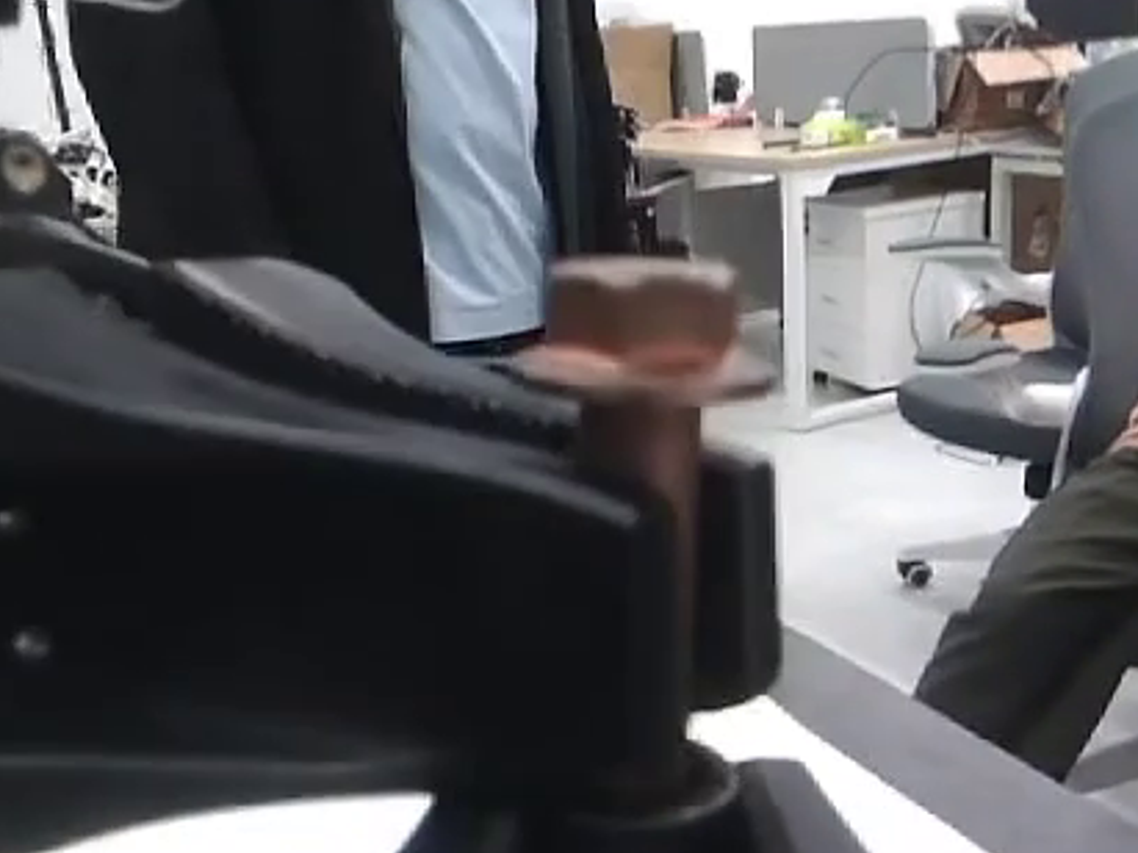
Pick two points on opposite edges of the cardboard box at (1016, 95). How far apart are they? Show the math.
Real size ≈ 20.1 cm
Opposite edges: (1016, 48), (1016, 128)
Size in pixels = 128 − 48 = 80 px
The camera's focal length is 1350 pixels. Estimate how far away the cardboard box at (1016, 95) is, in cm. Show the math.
Distance from the camera = focal length × real size ÷ size in pixels = 1350 × 20.1 ÷ 80 = 339.2 cm
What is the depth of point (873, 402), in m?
3.61
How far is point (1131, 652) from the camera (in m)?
1.46
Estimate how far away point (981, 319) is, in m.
3.21
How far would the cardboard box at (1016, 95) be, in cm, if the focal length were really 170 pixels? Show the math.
Distance from the camera = focal length × real size ÷ size in pixels = 170 × 20.1 ÷ 80 = 42.7 cm
